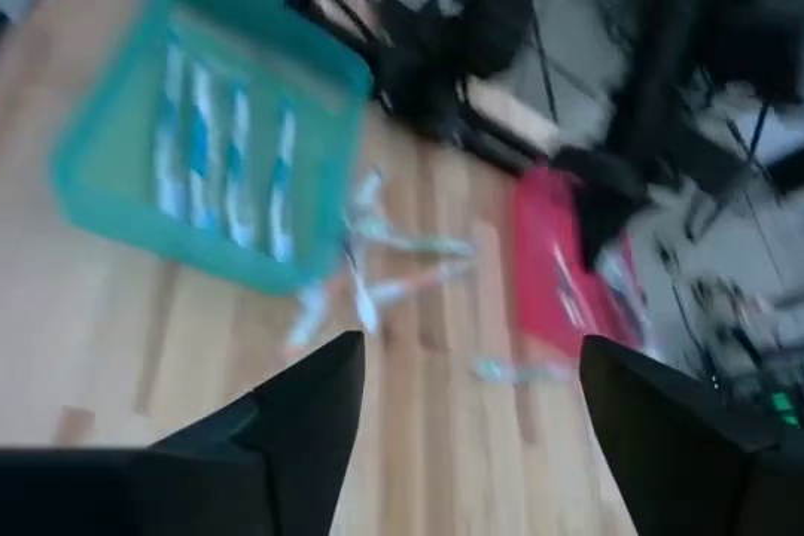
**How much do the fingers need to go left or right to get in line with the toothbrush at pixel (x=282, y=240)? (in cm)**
13.3 to the left

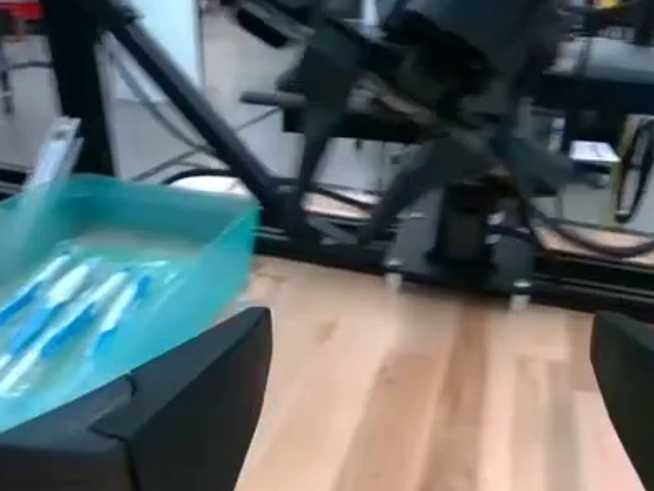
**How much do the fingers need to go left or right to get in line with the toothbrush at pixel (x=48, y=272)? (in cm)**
27.9 to the left

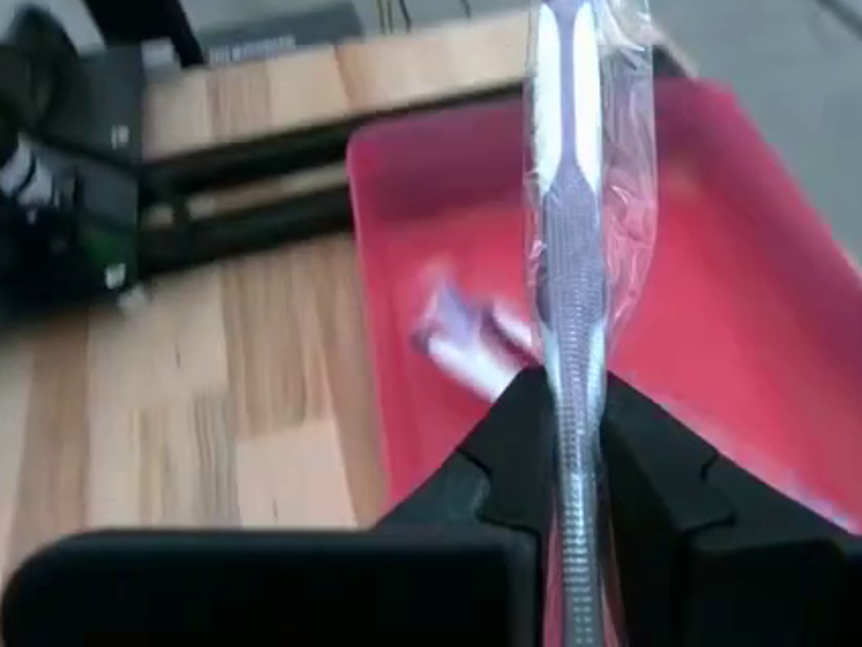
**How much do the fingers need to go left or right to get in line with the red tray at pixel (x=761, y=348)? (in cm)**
10.7 to the right

